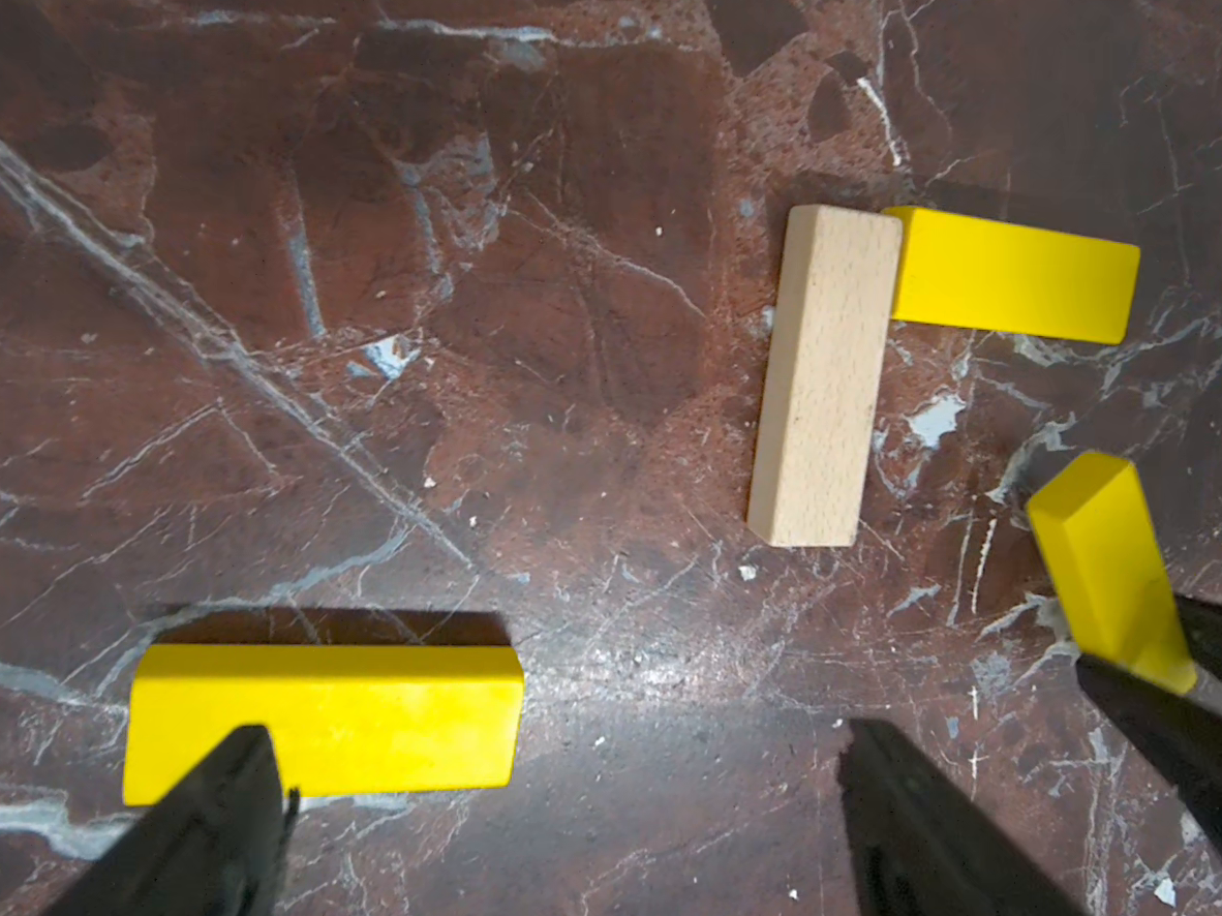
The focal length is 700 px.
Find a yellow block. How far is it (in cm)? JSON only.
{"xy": [375, 715], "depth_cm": 16.9}
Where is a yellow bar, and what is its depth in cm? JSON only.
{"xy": [989, 276], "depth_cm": 20.5}
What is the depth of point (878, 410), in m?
0.218
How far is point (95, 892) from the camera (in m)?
0.066
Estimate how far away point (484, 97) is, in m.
0.171
